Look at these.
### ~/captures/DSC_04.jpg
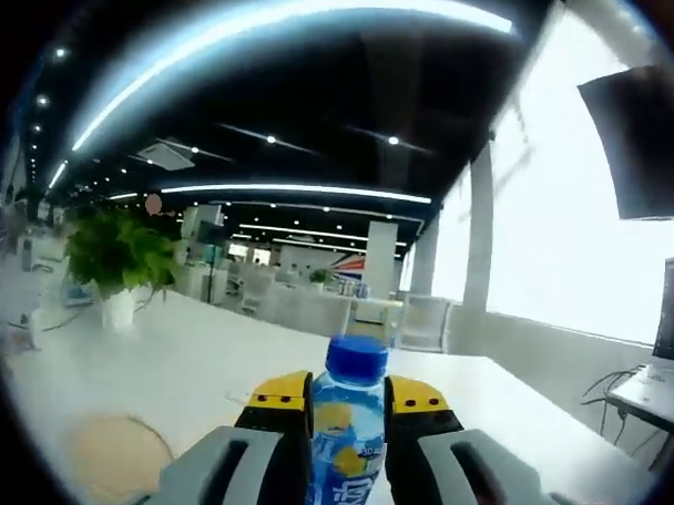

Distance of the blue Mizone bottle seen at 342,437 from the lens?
Depth: 11.2cm.

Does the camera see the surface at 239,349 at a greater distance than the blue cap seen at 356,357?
Yes.

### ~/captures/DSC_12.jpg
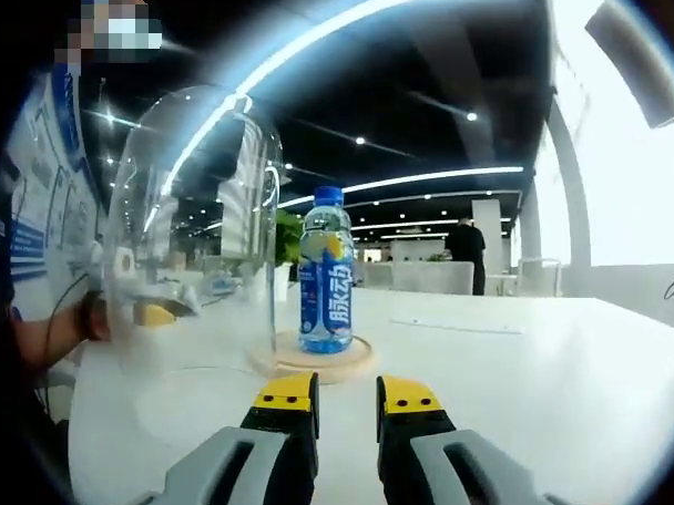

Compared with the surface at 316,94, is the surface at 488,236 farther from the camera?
Yes.

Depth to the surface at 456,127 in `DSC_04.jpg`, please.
233.9cm.

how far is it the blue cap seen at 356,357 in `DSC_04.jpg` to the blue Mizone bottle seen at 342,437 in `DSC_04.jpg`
Estimated: 5.6cm.

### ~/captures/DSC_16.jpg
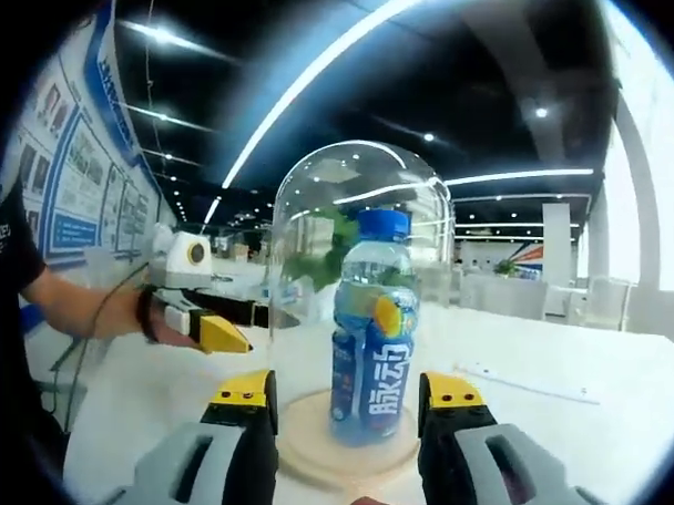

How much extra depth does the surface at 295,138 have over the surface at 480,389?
Depth difference is 310.3cm.

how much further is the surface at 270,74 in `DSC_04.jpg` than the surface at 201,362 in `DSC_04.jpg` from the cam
Around 146.4cm deeper.

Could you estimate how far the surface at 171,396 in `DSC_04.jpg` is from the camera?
It's about 26.6cm away.

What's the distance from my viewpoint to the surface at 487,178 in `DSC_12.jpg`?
I'd say 368.4cm.

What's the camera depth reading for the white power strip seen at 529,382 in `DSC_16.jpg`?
Maybe 24.7cm.

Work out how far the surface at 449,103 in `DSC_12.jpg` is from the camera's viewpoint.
It's 227.0cm away.

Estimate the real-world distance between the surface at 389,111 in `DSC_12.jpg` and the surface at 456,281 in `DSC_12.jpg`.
About 253.2cm apart.

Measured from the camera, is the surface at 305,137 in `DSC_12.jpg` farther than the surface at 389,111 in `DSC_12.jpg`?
Yes.

